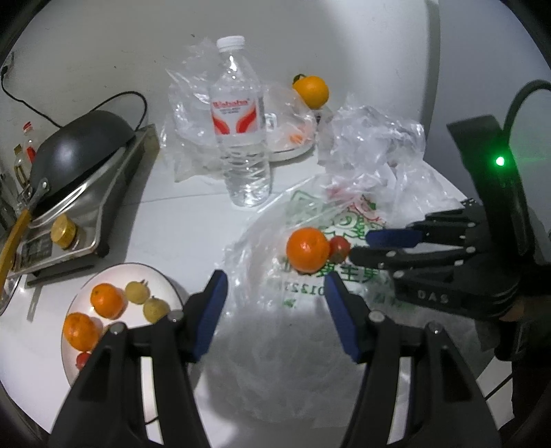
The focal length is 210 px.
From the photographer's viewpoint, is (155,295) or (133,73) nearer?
(155,295)

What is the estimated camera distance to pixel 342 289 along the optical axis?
9.8cm

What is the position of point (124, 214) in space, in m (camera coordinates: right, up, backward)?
(-0.267, 0.014, -0.307)

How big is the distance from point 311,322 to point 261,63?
589 mm

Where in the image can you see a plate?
[71, 367]

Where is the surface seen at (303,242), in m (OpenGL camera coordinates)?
(0.028, -0.018, -0.197)

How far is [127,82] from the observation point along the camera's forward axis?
367 millimetres

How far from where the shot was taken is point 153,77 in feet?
1.278

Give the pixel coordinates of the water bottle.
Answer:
(241, 131)

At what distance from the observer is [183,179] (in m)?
0.368

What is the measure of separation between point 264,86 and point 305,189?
0.207 m

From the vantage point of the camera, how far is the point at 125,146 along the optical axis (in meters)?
0.330

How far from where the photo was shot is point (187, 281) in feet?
0.706

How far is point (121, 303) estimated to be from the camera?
0.172 m

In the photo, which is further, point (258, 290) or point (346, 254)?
point (346, 254)

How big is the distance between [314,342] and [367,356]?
113 millimetres

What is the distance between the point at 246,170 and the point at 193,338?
8.81 inches

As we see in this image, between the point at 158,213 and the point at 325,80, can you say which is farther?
the point at 325,80

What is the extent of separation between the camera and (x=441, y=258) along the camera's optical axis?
102 mm
